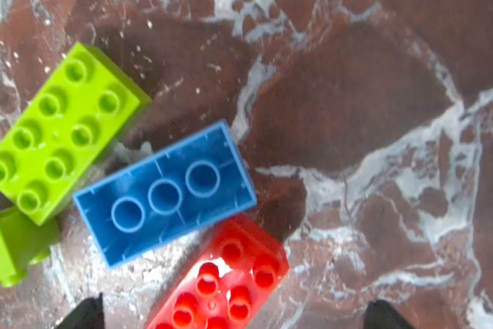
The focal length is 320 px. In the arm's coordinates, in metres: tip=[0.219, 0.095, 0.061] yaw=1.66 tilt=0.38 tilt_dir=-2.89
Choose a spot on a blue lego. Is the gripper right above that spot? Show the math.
Blue lego: pixel (188, 186)
Where the gripper would land: (231, 257)
Error right in the image ≈ -0.017 m
Error up in the image ≈ 0.028 m
Image right, in the arm's axes = (cos(yaw), sin(yaw)) = (cos(1.66), sin(1.66)) = (-0.089, 0.996)
Image up, in the arm's axes = (-sin(yaw), cos(yaw)) = (-0.996, -0.089)
Move = error right · image right + error up · image up = -0.017 · (-0.089, 0.996) + 0.028 · (-0.996, -0.089) = (-0.026, -0.019) m
New position = tip + move = (0.219, 0.095) + (-0.026, -0.019) = (0.193, 0.076) m
Length of the move = √((-0.026)² + (-0.019)²) = 0.032 m
Lined up (within 0.02 m)? 0.032 ≥ 0.02, so no
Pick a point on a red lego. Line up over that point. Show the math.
Red lego: pixel (207, 310)
Where the gripper would land: (231, 257)
Error right in the image ≈ -0.010 m
Error up in the image ≈ -0.021 m
Image right, in the arm's axes = (cos(yaw), sin(yaw)) = (cos(1.66), sin(1.66)) = (-0.089, 0.996)
Image up, in the arm's axes = (-sin(yaw), cos(yaw)) = (-0.996, -0.089)
Move = error right · image right + error up · image up = -0.010 · (-0.089, 0.996) + (-0.021) · (-0.996, -0.089) = (0.022, -0.008) m
New position = tip + move = (0.219, 0.095) + (0.022, -0.008) = (0.241, 0.087) m
Length of the move = √(0.022² + (-0.008)²) = 0.023 m
Already lined up (within 0.02 m)? 0.023 ≥ 0.02, so no
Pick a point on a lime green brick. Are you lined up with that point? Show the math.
Lime green brick: pixel (86, 104)
Where the gripper would land: (231, 257)
Error right in the image ≈ -0.056 m
Error up in the image ≈ 0.056 m
Image right, in the arm's axes = (cos(yaw), sin(yaw)) = (cos(1.66), sin(1.66)) = (-0.089, 0.996)
Image up, in the arm's axes = (-sin(yaw), cos(yaw)) = (-0.996, -0.089)
Move = error right · image right + error up · image up = -0.056 · (-0.089, 0.996) + 0.056 · (-0.996, -0.089) = (-0.051, -0.061) m
New position = tip + move = (0.219, 0.095) + (-0.051, -0.061) = (0.168, 0.034) m
Length of the move = √((-0.051)² + (-0.061)²) = 0.080 m
Lined up (within 0.02 m)? 0.080 ≥ 0.02, so no
